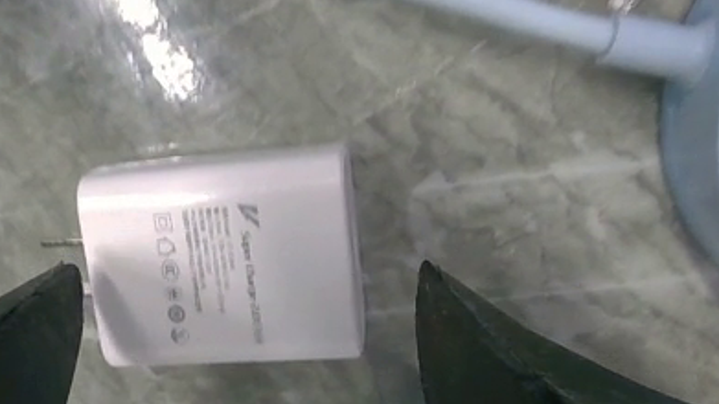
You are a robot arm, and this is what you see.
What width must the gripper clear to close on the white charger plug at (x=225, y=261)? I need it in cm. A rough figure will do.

~6 centimetres

